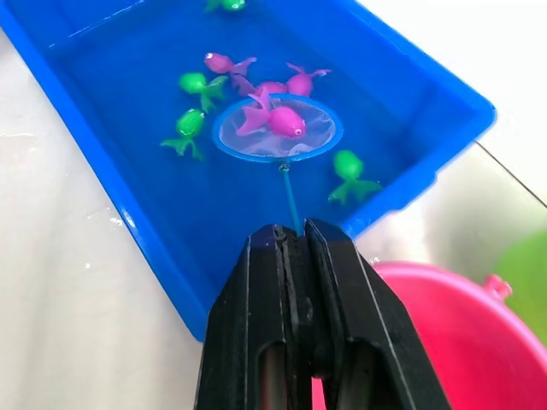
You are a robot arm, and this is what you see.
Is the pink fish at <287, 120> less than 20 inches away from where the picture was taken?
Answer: Yes
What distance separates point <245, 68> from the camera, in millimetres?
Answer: About 253 millimetres
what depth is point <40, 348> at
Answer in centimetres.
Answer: About 21.0 centimetres
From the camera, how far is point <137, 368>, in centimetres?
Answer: About 20.4 centimetres
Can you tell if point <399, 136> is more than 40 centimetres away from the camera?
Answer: No
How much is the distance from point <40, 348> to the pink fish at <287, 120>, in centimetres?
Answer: About 21.2 centimetres
